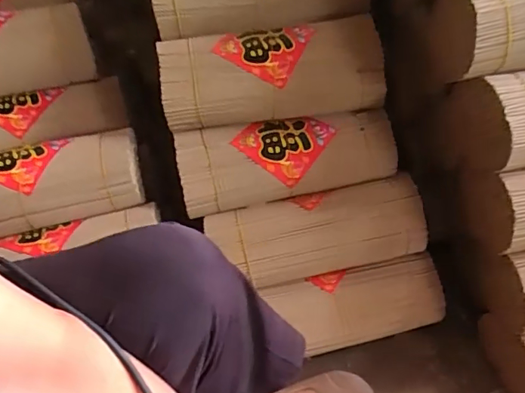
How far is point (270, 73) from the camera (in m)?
0.643
